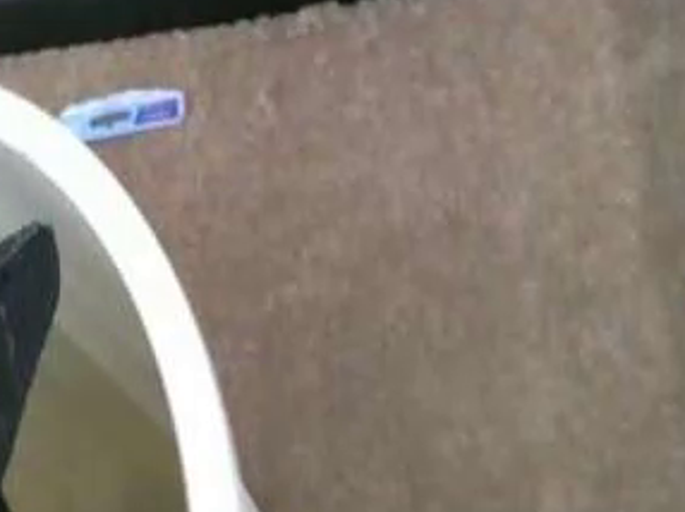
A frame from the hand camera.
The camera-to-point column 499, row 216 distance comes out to 46.9 centimetres.
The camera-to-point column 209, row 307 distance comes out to 47.8 centimetres.
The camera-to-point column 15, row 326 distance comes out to 10.4 centimetres.
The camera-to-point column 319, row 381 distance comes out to 45.7 centimetres.
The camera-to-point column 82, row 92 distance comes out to 53.1 centimetres.
